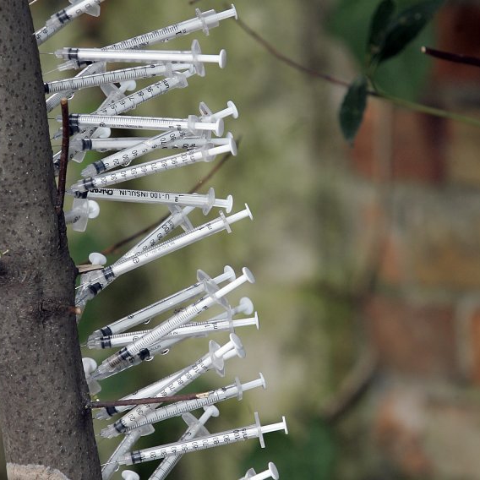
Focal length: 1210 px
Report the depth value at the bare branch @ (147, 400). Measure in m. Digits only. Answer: 0.664
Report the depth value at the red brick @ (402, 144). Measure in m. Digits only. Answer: 1.233
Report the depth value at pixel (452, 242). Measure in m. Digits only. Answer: 1.220
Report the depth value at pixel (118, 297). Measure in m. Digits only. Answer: 1.432
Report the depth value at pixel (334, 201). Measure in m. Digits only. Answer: 1.296
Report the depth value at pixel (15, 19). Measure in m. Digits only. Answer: 0.640
